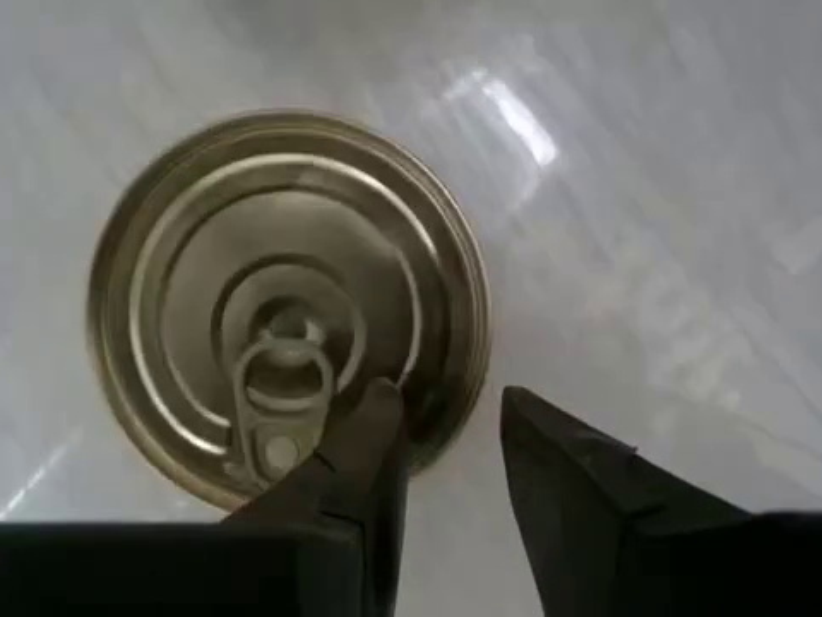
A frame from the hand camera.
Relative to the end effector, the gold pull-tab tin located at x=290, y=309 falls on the left.
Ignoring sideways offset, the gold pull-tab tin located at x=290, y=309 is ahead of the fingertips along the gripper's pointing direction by 1.1 in.
